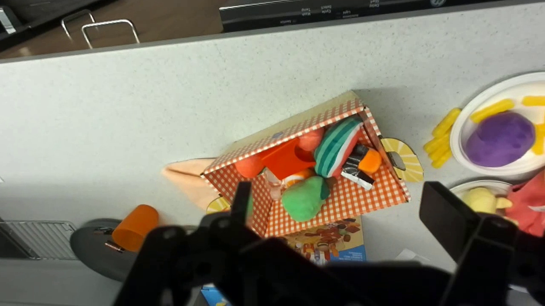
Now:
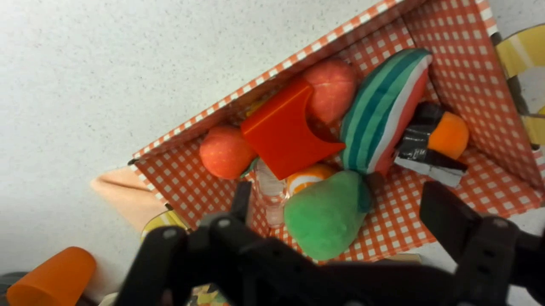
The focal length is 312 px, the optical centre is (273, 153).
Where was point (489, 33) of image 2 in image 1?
[376, 134]
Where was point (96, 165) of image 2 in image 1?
[163, 159]
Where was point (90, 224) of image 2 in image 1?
[156, 192]
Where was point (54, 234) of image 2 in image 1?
[131, 197]
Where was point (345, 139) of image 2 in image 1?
[316, 160]
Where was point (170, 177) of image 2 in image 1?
[220, 179]
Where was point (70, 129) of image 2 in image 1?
[147, 138]
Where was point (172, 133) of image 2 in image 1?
[225, 162]
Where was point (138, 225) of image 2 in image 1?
[190, 195]
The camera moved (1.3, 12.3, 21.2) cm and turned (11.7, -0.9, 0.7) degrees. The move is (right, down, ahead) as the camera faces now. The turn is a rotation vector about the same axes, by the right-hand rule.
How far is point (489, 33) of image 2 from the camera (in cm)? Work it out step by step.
Same point in image 1: (376, 134)
Lens distortion: small
Without the rotation = (376, 134) rotated by (-11.7, 0.9, -0.7) degrees = (382, 197)
Parallax in y = 197 - 33 = 164 px
Pixels from centre = 197 - 153 = 44 px
Depth = (focal length × move down - pixels from centre × move ahead) / parallax = (312 × 12.3 - 44 × 21.2) / 164 = (3837.6 - 932.8) / 164 = 2904.8 / 164 = 17.7 cm
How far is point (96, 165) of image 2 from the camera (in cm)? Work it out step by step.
Same point in image 1: (163, 159)
Lens distortion: small
Without the rotation = (163, 159) rotated by (-11.7, 0.9, -0.7) degrees = (166, 225)
Parallax in x = 166 - 96 = 70 px
Pixels from centre = 166 - 273 = -107 px
Depth = (focal length × move right - pixels from centre × move ahead) / parallax = (312 × 1.3 - (-107) × 21.2) / 70 = (405.6 - (-2268.4)) / 70 = 2674 / 70 = 38.2 cm
